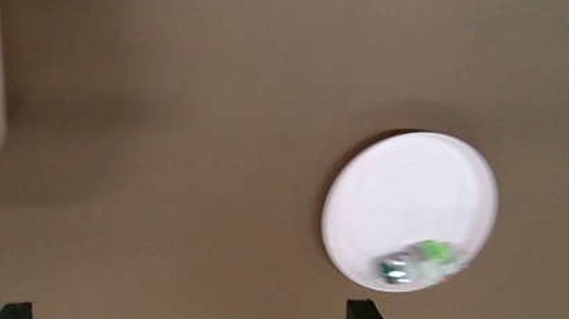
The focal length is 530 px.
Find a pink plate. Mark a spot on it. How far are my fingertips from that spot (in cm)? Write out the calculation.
Where the fingertips would meet: pixel (190, 311), depth ≈ 16.4 cm
Pink plate: pixel (410, 211), depth ≈ 56.8 cm
Ahead = object depth - fingertip depth = 56.8 - 16.4 = 40.4 cm
Right of the fingertips ≈ 21.0 cm
Down from the fingertips ≈ 4.0 cm
Straight-line distance = sqrt(ahead^2 + right^2 + down^2) = sqrt(40.4^2 + 21.0^2 + 4.0^2) = 45.7 cm
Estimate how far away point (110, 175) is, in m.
0.527
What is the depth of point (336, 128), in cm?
53.5
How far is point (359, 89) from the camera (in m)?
0.526
